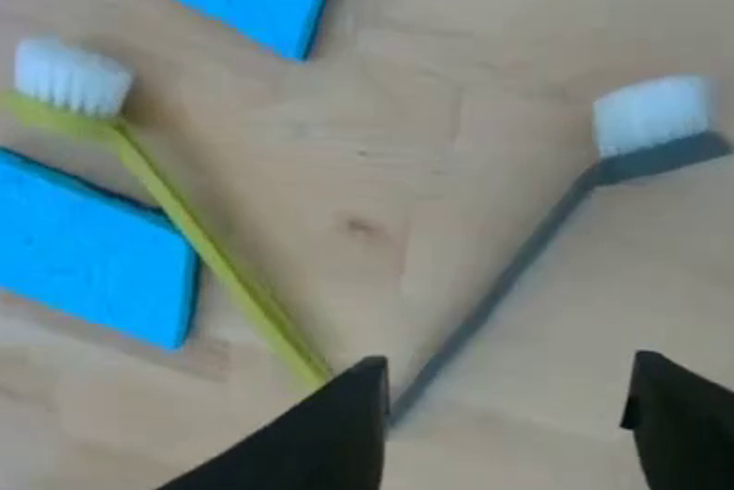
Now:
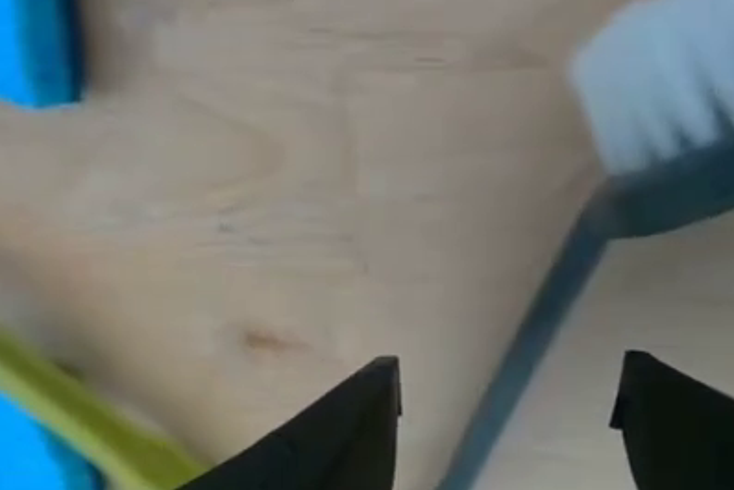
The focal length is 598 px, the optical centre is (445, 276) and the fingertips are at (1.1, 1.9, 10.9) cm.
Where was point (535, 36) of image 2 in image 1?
[575, 86]
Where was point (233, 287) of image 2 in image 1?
[353, 189]
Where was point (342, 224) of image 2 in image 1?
[434, 163]
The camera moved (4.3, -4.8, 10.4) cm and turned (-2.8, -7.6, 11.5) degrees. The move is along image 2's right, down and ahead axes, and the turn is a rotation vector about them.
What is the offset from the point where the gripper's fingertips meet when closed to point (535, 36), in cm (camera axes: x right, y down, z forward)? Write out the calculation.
Same point in image 1: (575, 86)
Lens distortion: small
Corrected for the turn = (575, 86) rotated by (2.8, 7.6, -11.5) degrees = (617, 15)
Shift in x = 617 - 535 = 82 px
Pixels from centre = 617 - 445 = 172 px
Depth = (focal length * move right - pixels from centre * move ahead) / shift = (598 * 4.3 - 172 * 10.4) / 82 = (2571.4 - 1788.8) / 82 = 782.6 / 82 = 9.5 cm
Right of the camera = (x - centre x) * depth / focal length = (535 - 445) * 9.5 / 598 = 1.4 cm
Down from the camera = (y - centre y) * depth / focal length = (36 - 276) * 9.5 / 598 = -3.8 cm
Offset = (right, down, depth) - fingertips = (1.4, -3.8, 9.5) - (1.1, 1.9, 10.9) = (0.3, -5.7, -1.4) cm
Between the fingers? no
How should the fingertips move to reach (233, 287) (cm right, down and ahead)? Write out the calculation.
Same point in image 1: (353, 189)
Lens distortion: small
Corrected for the turn = (353, 189) rotated by (2.8, 7.6, -11.5) degrees = (414, 173)
Shift in x = 414 - 233 = 181 px
Pixels from centre = 414 - 445 = -31 px
Depth = (focal length * move right - pixels from centre * move ahead) / shift = (598 * 4.3 - (-31) * 10.4) / 181 = (2571.4 - (-322.4)) / 181 = 2893.8 / 181 = 16.0 cm
Right of the camera = (x - centre x) * depth / focal length = (233 - 445) * 16.0 / 598 = -5.7 cm
Down from the camera = (y - centre y) * depth / focal length = (287 - 276) * 16.0 / 598 = 0.3 cm
Offset = (right, down, depth) - fingertips = (-5.7, 0.3, 16.0) - (1.1, 1.9, 10.9) = (-6.8, -1.6, 5.1) cm
Between the fingers? no
